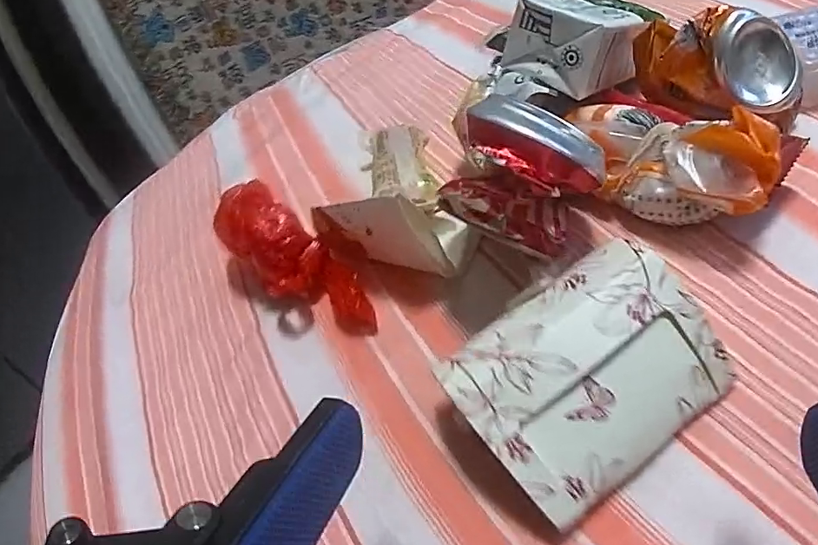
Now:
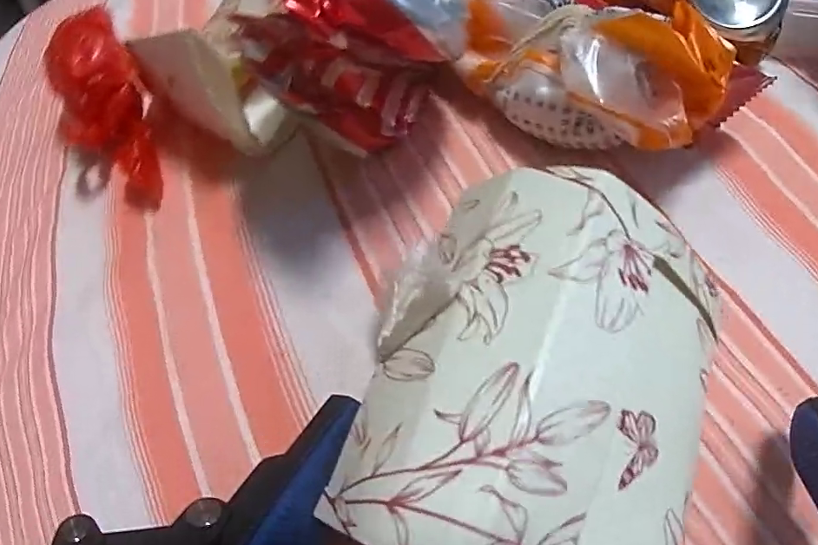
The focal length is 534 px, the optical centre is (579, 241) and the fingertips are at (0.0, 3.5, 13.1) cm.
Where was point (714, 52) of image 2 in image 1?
[767, 137]
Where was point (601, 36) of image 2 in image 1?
[690, 145]
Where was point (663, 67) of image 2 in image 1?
[737, 158]
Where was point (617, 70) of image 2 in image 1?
[708, 167]
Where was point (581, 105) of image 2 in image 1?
[688, 195]
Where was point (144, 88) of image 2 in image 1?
[329, 240]
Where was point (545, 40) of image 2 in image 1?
[650, 154]
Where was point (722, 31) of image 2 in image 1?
[763, 113]
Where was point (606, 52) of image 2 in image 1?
[697, 156]
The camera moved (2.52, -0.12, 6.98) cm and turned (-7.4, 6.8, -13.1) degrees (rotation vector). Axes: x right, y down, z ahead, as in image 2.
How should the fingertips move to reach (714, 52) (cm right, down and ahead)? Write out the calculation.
Same point in image 1: (767, 137)
Lens distortion: too large to triangulate
Estimated depth ~ 13.5 cm
Right of the camera ~ 3.7 cm
Down from the camera ~ -5.1 cm
From the fingertips = (right, down, depth) - fingertips = (3.7, -5.1, 13.5) - (0.0, 3.5, 13.1) = (3.7, -8.6, 0.4) cm
Between the fingers? no
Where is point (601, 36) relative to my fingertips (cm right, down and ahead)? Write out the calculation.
Same point in image 1: (690, 145)
Lens distortion: too large to triangulate
Estimated depth ~ 14.0 cm
Right of the camera ~ 0.6 cm
Down from the camera ~ -5.7 cm
From the fingertips = (right, down, depth) - fingertips = (0.6, -5.7, 14.0) - (0.0, 3.5, 13.1) = (0.6, -9.2, 0.9) cm
Between the fingers? no
